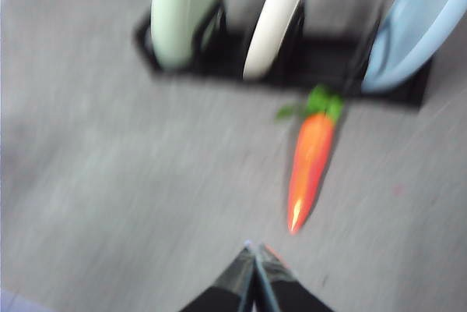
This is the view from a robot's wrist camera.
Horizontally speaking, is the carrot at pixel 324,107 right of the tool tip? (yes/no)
yes
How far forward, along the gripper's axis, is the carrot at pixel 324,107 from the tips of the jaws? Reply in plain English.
32.0 cm.
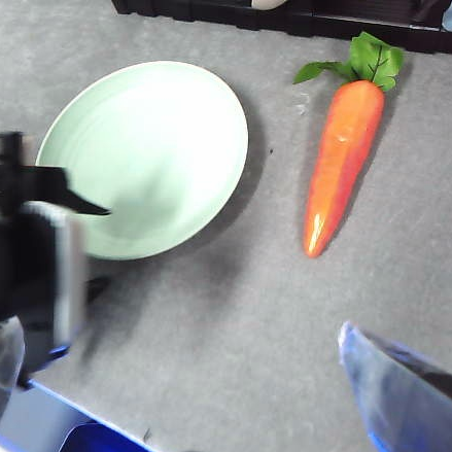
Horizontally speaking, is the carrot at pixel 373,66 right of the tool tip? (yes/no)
yes
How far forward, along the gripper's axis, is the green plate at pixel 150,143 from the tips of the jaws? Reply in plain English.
32.6 cm.
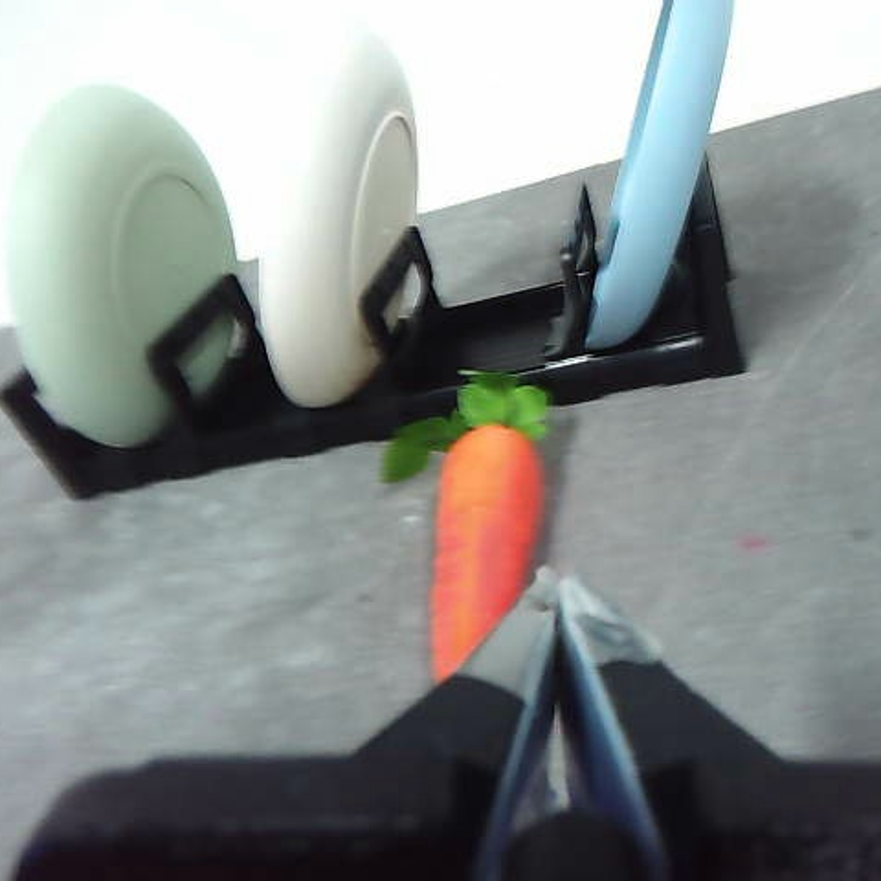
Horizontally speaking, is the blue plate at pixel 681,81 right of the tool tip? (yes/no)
yes
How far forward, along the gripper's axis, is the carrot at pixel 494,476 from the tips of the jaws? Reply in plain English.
18.5 cm.
